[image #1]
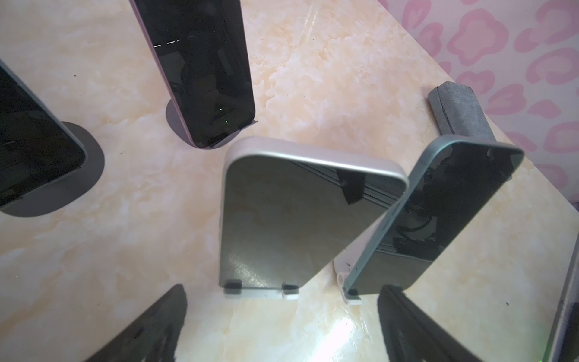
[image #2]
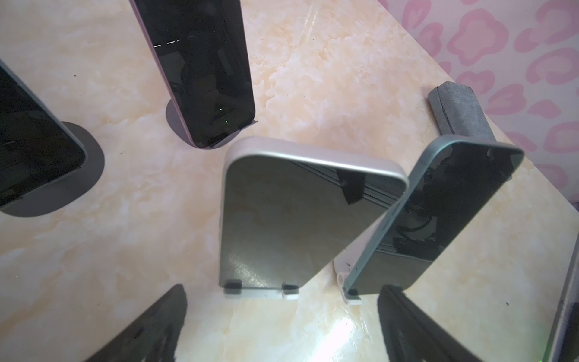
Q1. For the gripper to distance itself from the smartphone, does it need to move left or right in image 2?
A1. right

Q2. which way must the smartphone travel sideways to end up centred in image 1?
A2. right

